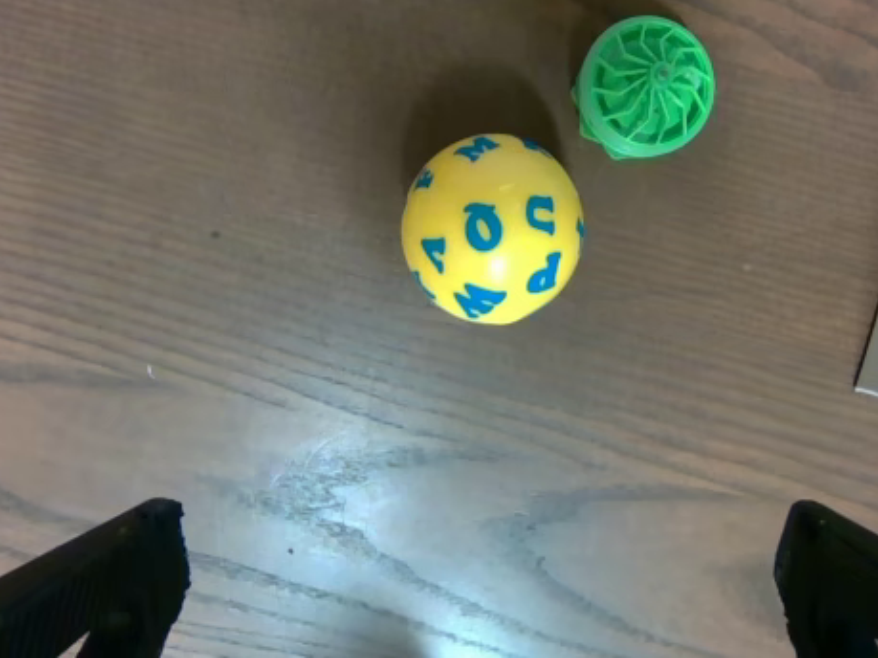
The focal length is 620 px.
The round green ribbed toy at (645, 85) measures 2 inches across.
